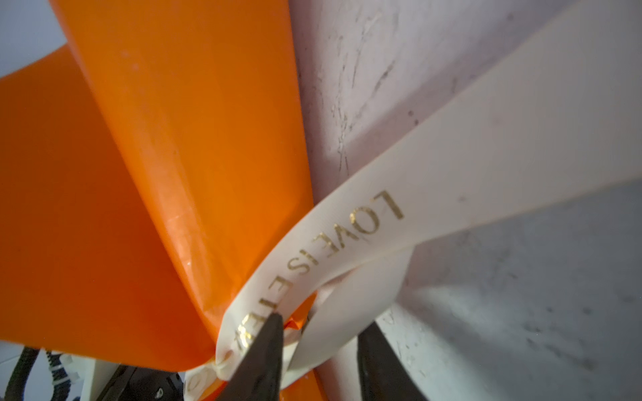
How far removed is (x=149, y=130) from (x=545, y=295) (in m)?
0.128

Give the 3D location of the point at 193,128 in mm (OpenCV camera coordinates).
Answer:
(-42, -21, 77)

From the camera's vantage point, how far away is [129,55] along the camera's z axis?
0.067 meters

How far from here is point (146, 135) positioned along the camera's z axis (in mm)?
75

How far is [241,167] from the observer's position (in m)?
0.088

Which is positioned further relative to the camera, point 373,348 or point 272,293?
point 272,293

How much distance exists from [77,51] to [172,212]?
0.052 metres

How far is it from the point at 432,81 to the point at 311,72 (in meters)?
0.059

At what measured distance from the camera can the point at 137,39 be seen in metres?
0.067

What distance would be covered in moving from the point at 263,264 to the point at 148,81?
0.071 meters

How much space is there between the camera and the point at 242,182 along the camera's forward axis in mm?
89

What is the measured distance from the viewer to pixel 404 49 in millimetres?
76

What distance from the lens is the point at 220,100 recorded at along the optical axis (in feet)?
0.259

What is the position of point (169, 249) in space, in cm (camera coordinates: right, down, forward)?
(-6.1, 2.1, 9.3)

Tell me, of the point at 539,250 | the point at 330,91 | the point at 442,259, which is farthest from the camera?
the point at 330,91

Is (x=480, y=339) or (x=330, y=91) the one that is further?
(x=330, y=91)

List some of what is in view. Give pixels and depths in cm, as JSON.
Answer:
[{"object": "orange wrapping", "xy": [139, 173], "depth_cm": 8.1}]

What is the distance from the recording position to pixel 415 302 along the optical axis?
0.093m
